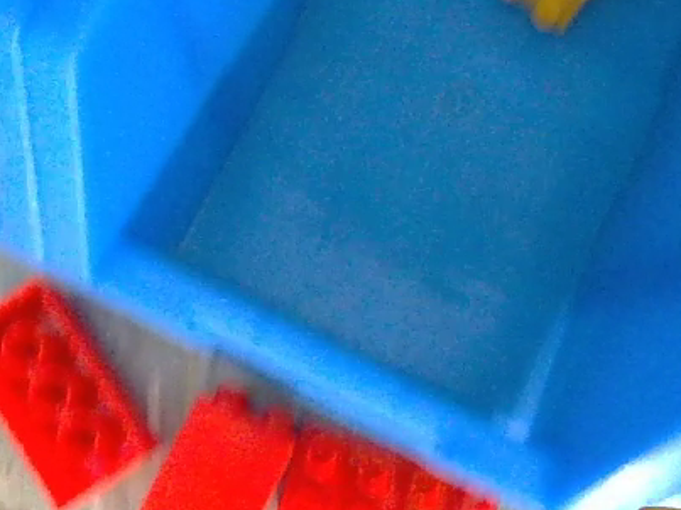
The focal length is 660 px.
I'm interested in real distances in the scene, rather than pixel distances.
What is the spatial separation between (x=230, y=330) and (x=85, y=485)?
7.1 centimetres

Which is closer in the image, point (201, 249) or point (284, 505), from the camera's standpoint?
point (284, 505)

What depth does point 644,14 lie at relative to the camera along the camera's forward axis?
0.801 feet

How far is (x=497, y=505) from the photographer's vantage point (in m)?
0.213

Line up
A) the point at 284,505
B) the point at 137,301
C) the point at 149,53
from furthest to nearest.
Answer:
the point at 284,505, the point at 137,301, the point at 149,53

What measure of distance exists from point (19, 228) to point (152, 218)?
3.8 centimetres

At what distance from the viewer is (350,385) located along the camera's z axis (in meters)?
0.164

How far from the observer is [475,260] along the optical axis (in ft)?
0.738

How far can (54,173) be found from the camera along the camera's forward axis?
0.139 m

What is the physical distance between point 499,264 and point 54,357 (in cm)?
14.6

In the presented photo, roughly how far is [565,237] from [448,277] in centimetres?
4.3

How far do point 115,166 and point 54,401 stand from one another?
0.085m

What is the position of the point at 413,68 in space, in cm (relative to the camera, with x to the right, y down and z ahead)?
(2.5, -6.5, 23.7)

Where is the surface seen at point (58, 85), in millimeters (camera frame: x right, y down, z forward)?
(-52, -31, 122)

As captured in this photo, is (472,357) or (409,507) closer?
(409,507)

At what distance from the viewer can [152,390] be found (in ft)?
0.705

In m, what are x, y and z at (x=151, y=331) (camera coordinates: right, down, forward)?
(-0.064, 0.026, 0.218)

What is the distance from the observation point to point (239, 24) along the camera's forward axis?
0.603 ft

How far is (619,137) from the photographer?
235 millimetres

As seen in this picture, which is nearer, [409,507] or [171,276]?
[171,276]

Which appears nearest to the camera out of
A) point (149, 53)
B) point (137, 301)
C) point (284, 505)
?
point (149, 53)

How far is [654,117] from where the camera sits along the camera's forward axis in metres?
0.236

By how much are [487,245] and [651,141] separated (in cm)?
6.6
